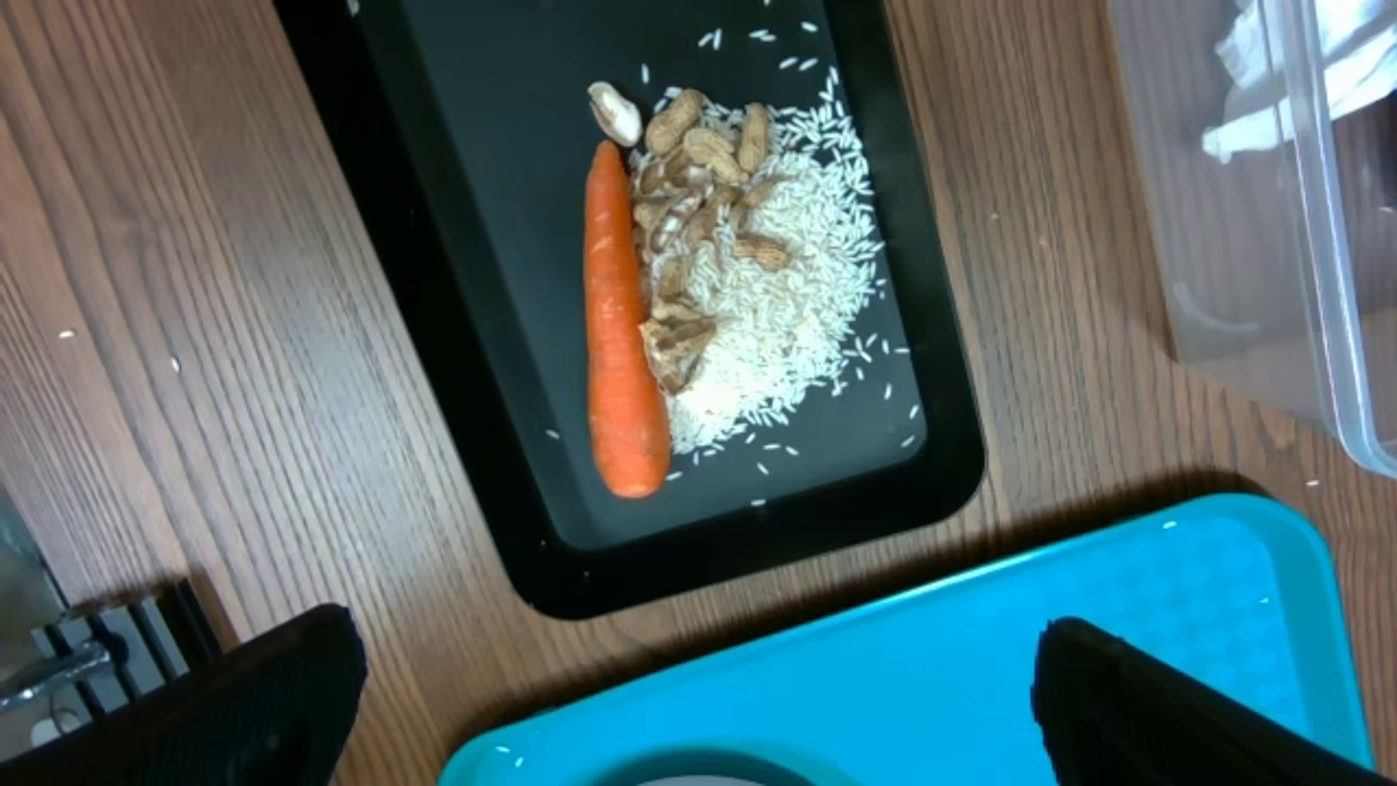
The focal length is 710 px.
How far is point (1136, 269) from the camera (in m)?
0.284
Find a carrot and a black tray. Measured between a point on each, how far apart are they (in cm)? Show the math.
Carrot: pixel (627, 415), depth ≈ 26.8 cm
Black tray: pixel (448, 79), depth ≈ 26.7 cm
Offset across the image ≈ 14.4 cm
Depth offset = 26.8 - 26.7 = 0.1 cm
Total distance = √(offset across the image² + depth offset²) = √(14.4² + 0.1²) = 14.4 cm
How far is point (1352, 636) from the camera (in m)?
0.323
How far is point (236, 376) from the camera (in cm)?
29.8
